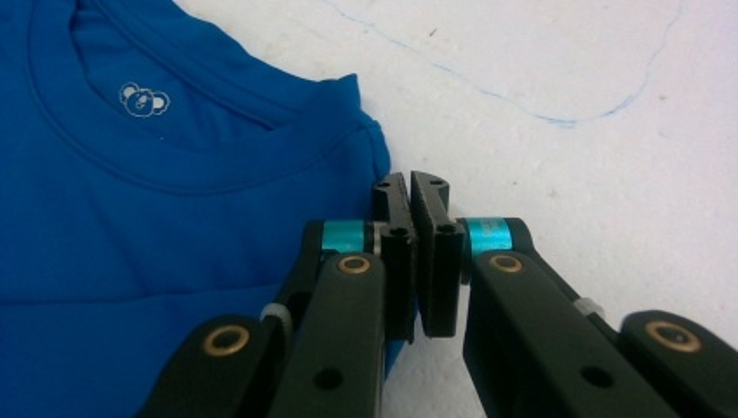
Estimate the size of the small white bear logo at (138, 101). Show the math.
Actual span ≈ 1.7 cm
Edges: (120, 96), (166, 109)
Span in the image = √((166 − 120)² + (109 − 96)²) = 48 px
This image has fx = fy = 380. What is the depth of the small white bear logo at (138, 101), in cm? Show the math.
Depth = focal length × actual span / span in the image = 380 × 1.7 / 48 = 13.5 cm
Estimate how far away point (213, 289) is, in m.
0.10
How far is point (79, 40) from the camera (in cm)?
13.6
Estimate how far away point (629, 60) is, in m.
0.14
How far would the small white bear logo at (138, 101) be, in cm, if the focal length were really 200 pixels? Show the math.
Depth = focal length × actual span / span in the image = 200 × 1.7 / 48 = 7.1 cm
